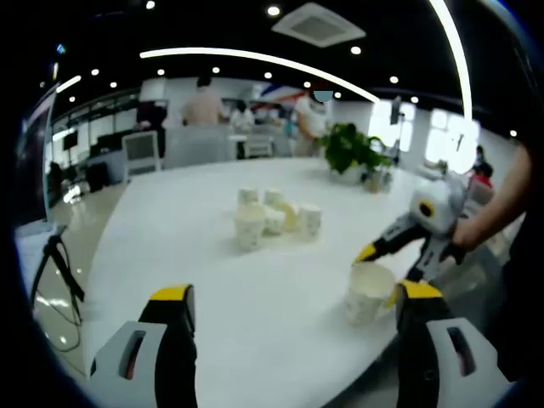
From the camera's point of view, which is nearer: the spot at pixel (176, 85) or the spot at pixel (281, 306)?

Of the spot at pixel (176, 85) and the spot at pixel (281, 306), nearest the camera position is the spot at pixel (281, 306).

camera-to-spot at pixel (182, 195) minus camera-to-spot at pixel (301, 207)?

Along the depth axis, the spot at pixel (182, 195) lies beyond the spot at pixel (301, 207) by 7.5 inches.

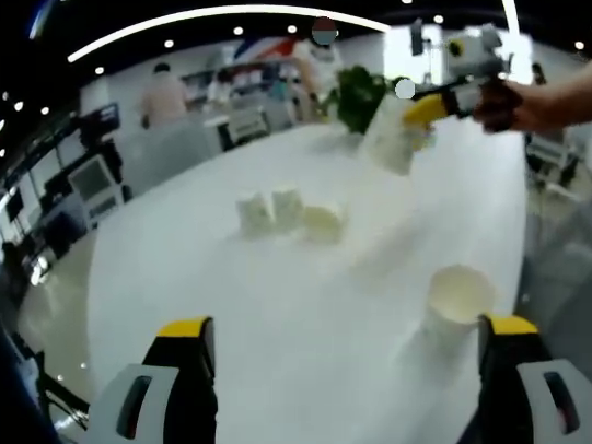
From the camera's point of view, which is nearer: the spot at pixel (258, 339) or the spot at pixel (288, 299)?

Of the spot at pixel (258, 339) and the spot at pixel (288, 299), nearest the camera position is the spot at pixel (258, 339).

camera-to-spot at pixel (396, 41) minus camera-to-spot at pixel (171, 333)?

Along the depth axis, the spot at pixel (396, 41) lies beyond the spot at pixel (171, 333) by 153.1 inches.

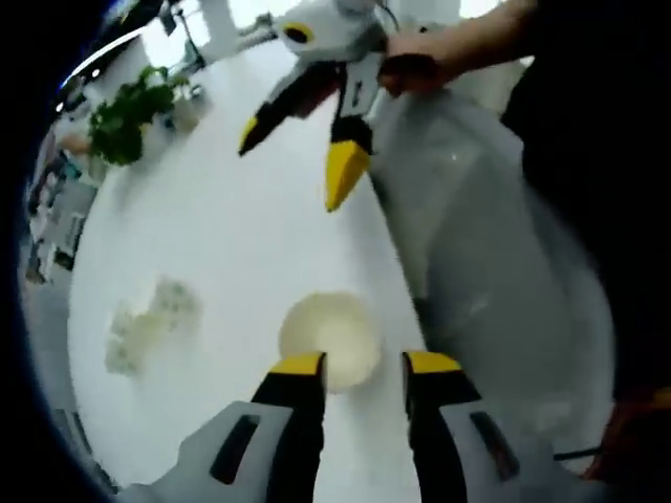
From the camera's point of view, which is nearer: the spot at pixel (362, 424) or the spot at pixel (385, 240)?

Of the spot at pixel (362, 424) and the spot at pixel (385, 240), nearest the camera position is the spot at pixel (362, 424).

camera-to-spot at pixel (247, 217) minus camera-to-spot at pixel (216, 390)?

Along the depth axis, the spot at pixel (247, 217) lies beyond the spot at pixel (216, 390) by 3.7 inches.

